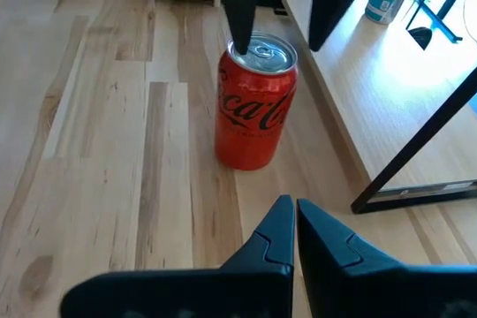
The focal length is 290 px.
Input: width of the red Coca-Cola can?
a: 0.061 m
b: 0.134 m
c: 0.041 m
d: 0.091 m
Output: a
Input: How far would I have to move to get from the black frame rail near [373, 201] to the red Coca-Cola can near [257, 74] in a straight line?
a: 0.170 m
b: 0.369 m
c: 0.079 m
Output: a
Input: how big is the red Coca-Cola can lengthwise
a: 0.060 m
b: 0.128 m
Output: b
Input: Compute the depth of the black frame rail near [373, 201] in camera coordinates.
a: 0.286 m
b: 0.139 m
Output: a
